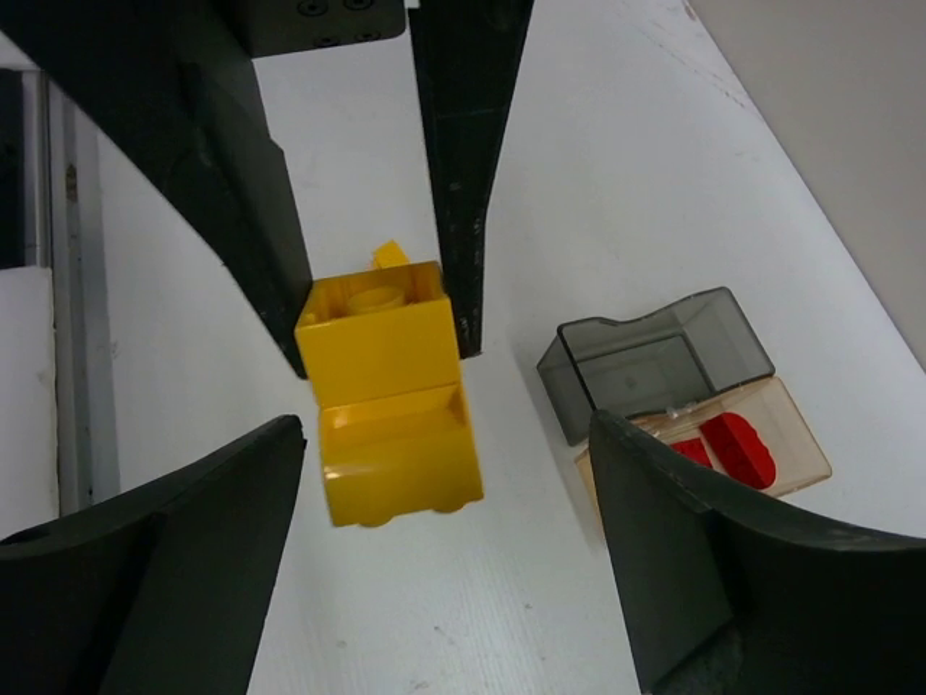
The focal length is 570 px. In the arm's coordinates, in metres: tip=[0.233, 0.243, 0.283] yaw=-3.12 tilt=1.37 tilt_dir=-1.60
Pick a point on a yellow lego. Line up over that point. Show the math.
Yellow lego: at (374, 332)
Where the gripper would land: (445, 425)
Offset right in the picture ≈ -0.022 m
Offset up in the picture ≈ 0.006 m
Picture right, in the arm's axes = (cos(yaw), sin(yaw)) = (cos(-3.12), sin(-3.12)) = (-1.000, -0.022)
Picture up, in the arm's axes = (-sin(yaw), cos(yaw)) = (0.022, -1.000)
Move = offset right × picture right + offset up × picture up = -0.022 × (-1.000, -0.022) + 0.006 × (0.022, -1.000) = (0.022, -0.006) m
New position = tip + move = (0.233, 0.243) + (0.022, -0.006) = (0.255, 0.237) m
Distance to move = √(0.022² + (-0.006)²) = 0.023 m
Lined up before moving (within 0.02 m)? 0.023 ≥ 0.02, so no
